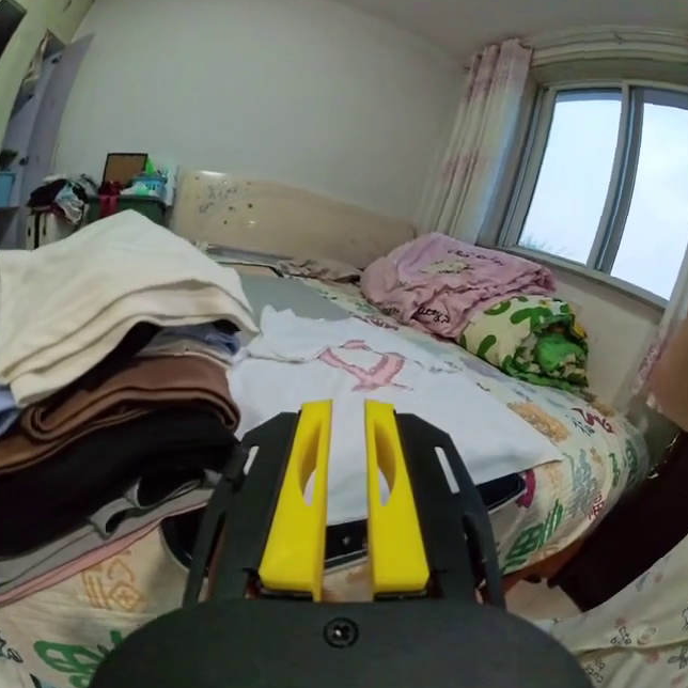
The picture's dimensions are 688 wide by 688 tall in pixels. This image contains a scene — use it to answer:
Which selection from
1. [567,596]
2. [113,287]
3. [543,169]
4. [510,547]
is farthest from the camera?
[543,169]

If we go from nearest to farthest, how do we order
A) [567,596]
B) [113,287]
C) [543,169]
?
[113,287]
[567,596]
[543,169]

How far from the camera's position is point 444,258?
187.3 centimetres

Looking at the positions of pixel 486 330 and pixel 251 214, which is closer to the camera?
pixel 486 330

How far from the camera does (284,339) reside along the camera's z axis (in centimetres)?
82.2

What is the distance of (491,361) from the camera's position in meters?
1.275

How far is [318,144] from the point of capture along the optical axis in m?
2.584

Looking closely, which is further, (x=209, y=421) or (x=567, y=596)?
(x=567, y=596)

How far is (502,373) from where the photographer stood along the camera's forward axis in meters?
1.223

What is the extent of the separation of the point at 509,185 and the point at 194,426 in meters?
3.357

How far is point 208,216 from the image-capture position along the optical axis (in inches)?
97.95

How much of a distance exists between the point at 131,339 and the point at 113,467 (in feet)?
0.408

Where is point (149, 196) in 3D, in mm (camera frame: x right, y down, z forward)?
(-1496, -1215, 1941)

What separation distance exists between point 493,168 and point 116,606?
3.347m

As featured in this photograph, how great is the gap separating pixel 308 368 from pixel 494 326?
3.366ft

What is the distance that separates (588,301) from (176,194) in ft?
11.084

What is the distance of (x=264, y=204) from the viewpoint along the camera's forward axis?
2.620 metres

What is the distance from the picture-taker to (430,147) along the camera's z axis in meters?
2.897

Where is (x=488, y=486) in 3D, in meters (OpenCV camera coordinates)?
(0.251, 0.236, 0.437)

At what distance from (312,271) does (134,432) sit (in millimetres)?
2206

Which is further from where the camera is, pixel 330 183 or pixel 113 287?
pixel 330 183

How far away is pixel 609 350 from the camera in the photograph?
57.40 inches

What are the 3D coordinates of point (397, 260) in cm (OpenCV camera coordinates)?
(35.9, -57.5, 199.7)
